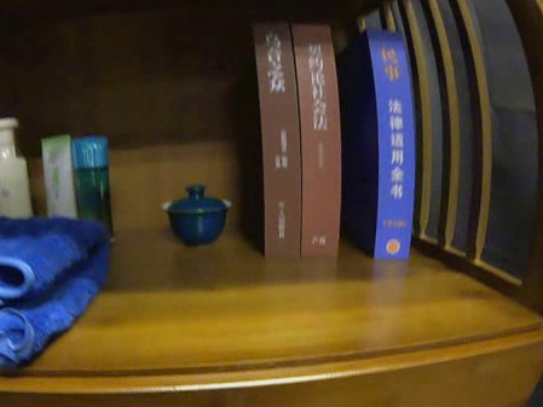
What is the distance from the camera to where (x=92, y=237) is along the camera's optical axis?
0.922ft

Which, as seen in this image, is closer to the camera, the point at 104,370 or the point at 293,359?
the point at 104,370

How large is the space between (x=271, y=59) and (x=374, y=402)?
324 mm

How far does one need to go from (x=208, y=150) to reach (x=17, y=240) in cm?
31.7

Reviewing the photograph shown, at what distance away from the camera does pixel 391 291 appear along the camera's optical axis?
289mm

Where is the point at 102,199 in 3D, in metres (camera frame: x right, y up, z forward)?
(-0.173, 0.010, 0.386)

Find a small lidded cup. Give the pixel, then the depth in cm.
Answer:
(197,215), 39.3 cm

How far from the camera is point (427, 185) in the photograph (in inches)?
16.40

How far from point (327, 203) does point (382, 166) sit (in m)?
0.069

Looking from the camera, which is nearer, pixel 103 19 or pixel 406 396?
pixel 406 396

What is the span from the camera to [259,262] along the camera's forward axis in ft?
1.168

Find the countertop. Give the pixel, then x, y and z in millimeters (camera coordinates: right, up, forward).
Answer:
(252, 320), at (-11, -82, 233)

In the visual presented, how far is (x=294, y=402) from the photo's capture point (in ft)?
0.575

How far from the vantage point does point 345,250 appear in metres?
0.402

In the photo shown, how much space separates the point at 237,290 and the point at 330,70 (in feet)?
0.815

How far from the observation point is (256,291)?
0.283 meters

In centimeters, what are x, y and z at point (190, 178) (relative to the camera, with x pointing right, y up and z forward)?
(-10.3, 4.0, 51.0)

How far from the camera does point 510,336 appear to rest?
22.1 centimetres

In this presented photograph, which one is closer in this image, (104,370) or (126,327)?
(104,370)
